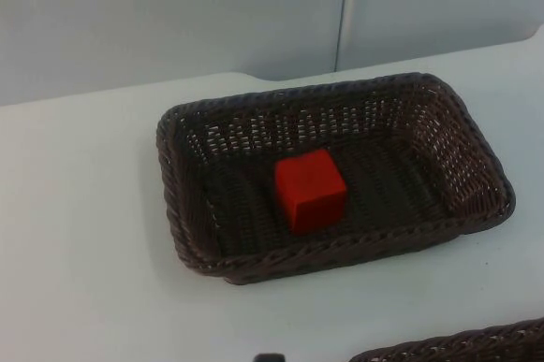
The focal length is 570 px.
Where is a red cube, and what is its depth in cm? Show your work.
Location: (311, 186)
Opposite edges: (300, 157), (323, 227)
Apparent size = √((323 − 300)² + (227 − 157)²) = 74 px
True size ≈ 6.7 cm
Depth = focal length × true size ÷ apparent size = 570 × 6.7 ÷ 74 = 51.6 cm
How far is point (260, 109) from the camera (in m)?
0.551
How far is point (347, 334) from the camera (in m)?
0.490
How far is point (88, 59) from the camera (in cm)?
60.8
